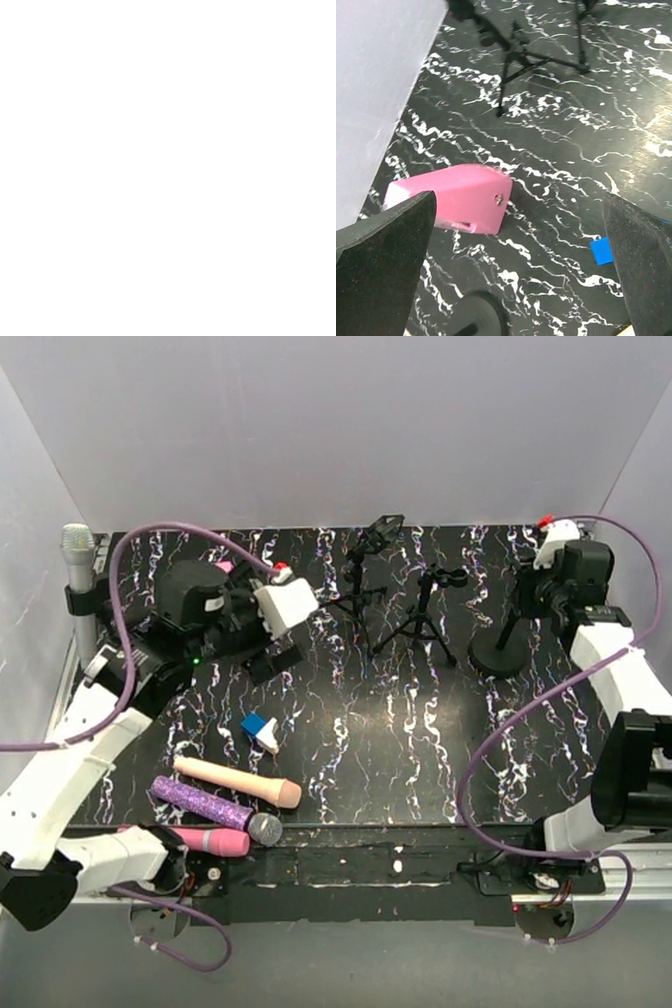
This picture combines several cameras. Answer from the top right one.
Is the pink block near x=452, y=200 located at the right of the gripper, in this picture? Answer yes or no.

No.

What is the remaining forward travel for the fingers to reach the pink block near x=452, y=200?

13.0 cm.

